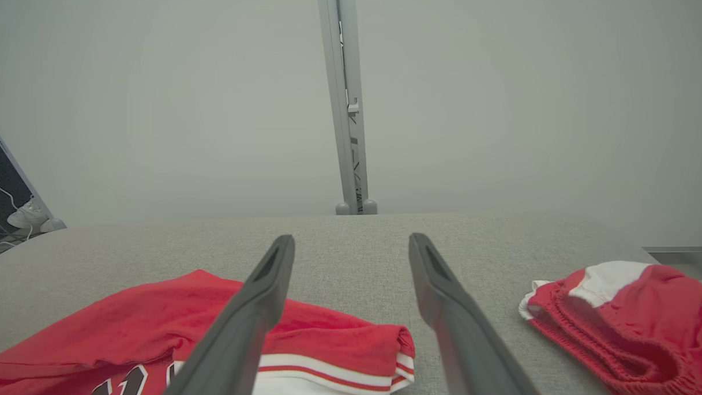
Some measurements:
Camera distance of point column 323, row 4, in inches?
22.8 inches
Straight-line distance, point column 348, row 199 to point column 271, row 188, in inches?
8.4 inches
What depth does the camera see point column 195, row 128 at, in inches?
28.3 inches
What's the front-to-back distance from point column 136, row 290 to point column 120, row 214, relative to the camera, in inches?
24.7 inches
I'd like the distance from the camera to point column 348, row 199. I need it in inches.
30.7 inches
what depth is point column 103, row 42 at
I need it in inches.
25.2 inches
Give the depth of point column 271, row 188 relative to the camera. I need it in inches.
30.6 inches
